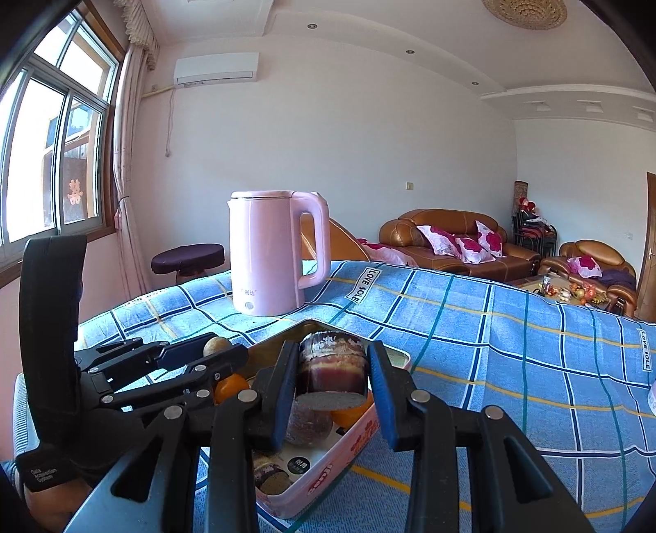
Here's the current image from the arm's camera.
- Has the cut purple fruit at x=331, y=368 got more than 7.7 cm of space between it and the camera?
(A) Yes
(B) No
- A
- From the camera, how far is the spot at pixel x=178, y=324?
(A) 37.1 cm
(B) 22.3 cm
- A
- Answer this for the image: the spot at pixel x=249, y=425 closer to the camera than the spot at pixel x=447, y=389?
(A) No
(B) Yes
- B
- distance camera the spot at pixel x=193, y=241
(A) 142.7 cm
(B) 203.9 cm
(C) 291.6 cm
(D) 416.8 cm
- B
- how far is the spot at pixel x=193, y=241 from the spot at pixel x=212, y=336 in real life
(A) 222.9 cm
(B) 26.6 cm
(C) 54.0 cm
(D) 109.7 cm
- A
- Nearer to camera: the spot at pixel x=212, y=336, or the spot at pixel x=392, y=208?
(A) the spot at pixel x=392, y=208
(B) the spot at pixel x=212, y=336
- B
